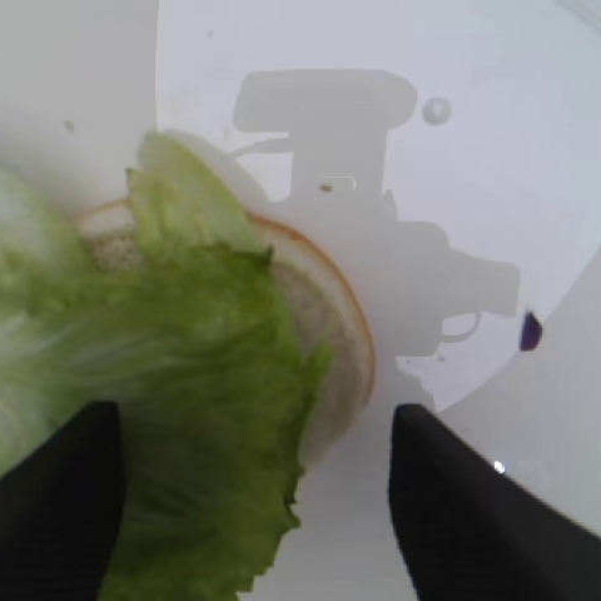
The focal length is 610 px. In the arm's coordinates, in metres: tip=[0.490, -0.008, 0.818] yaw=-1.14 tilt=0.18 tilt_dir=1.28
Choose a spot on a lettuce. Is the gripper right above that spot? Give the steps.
Lettuce: pixel (183, 338)
Where the gripper would land: (261, 427)
Error right in the picture ~ -0.015 m
Error up in the picture ~ 0.019 m
Picture right, in the arm's axes = (cos(yaw), sin(yaw)) = (cos(-1.14), sin(-1.14)) = (0.418, -0.909)
Picture up, in the arm's axes = (-sin(yaw), cos(yaw)) = (0.909, 0.418)
Move = error right * picture right + error up * picture up = -0.015 * (0.418, -0.909) + 0.019 * (0.909, 0.418) = (0.011, 0.022) m
Goal = tip + move = (0.490, -0.008) + (0.011, 0.022) = (0.501, 0.014) m
Length of the move = sqrt(0.011**2 + 0.022**2) = 0.025 m
Lined up (within 0.02 m)? 0.025 >= 0.02, so no
